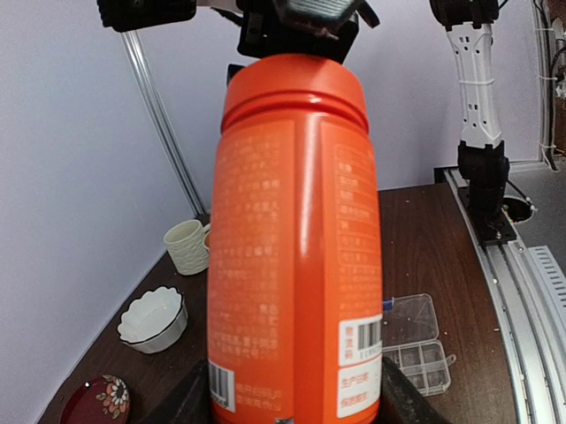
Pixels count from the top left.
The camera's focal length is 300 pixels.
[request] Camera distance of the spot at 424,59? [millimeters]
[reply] 560
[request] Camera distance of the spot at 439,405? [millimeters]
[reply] 249
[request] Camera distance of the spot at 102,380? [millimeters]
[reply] 377
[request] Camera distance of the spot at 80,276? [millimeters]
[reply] 516
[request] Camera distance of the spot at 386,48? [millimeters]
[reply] 570
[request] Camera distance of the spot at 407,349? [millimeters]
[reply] 317
